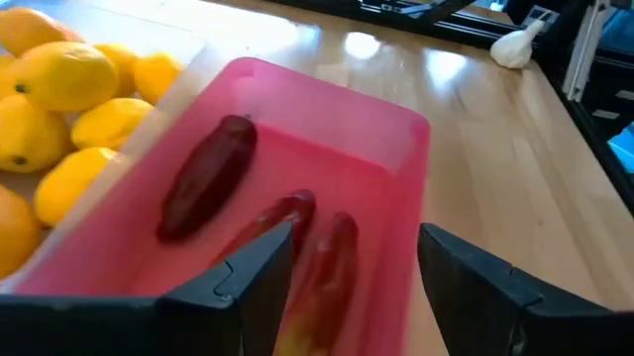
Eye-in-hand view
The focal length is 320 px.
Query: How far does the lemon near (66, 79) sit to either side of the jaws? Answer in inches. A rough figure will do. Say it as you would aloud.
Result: left by eight inches
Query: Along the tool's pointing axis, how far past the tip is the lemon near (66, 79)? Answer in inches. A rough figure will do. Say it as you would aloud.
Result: six inches
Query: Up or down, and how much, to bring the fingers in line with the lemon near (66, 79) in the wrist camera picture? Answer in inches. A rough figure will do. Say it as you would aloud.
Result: up by two inches
